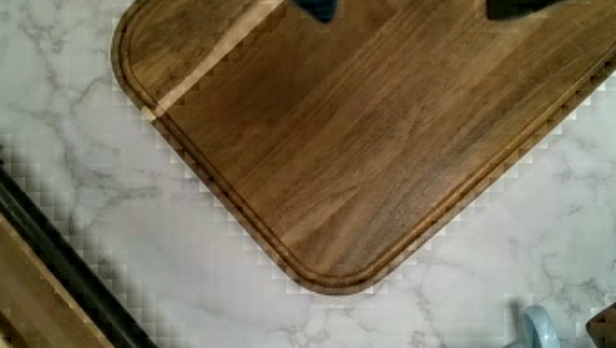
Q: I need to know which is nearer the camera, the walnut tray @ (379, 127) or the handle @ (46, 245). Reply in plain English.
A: The handle is in front.
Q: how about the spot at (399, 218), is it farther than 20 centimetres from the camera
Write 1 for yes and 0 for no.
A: 1
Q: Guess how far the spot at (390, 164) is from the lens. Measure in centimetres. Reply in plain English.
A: About 44.7 centimetres.
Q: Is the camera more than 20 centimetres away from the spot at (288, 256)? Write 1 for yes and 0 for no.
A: 1
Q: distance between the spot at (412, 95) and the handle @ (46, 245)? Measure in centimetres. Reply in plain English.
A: I get 29.5 centimetres.
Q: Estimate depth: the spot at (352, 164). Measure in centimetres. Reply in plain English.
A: It's roughly 45.0 centimetres from the lens.
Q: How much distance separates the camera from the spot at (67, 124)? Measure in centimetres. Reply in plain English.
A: It's roughly 49.0 centimetres from the lens.
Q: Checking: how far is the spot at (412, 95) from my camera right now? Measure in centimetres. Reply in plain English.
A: Estimated at 44.8 centimetres.
